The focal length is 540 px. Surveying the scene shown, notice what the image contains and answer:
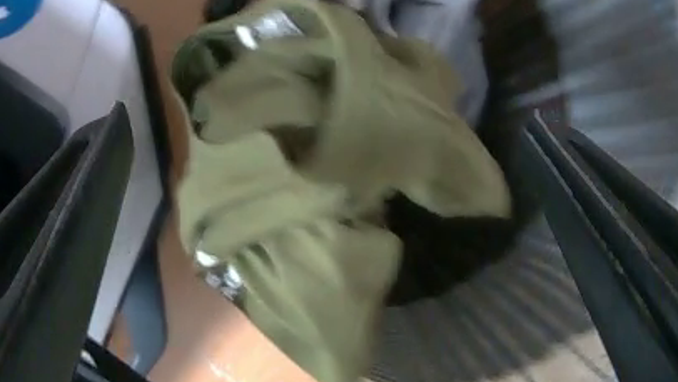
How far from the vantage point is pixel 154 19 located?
62.1 centimetres

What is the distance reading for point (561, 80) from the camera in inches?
20.82

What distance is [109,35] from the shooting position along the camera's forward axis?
444 millimetres

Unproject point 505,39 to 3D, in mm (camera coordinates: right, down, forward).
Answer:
(180, -166, 601)

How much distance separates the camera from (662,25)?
0.423m

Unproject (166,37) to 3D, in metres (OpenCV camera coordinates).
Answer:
(-0.206, -0.183, 0.625)

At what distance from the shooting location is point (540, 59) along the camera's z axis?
1.817 ft

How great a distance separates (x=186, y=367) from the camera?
0.657m

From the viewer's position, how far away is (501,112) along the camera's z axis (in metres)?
0.625

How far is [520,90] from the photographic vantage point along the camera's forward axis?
23.56 inches

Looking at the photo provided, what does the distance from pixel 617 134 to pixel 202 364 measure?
1.670ft

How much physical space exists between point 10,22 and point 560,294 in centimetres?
48.7

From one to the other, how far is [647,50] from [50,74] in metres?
0.476

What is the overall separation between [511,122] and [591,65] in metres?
0.124

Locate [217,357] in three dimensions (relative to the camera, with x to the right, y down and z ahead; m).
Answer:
(-0.148, 0.203, 0.667)

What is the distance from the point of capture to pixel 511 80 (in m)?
0.607
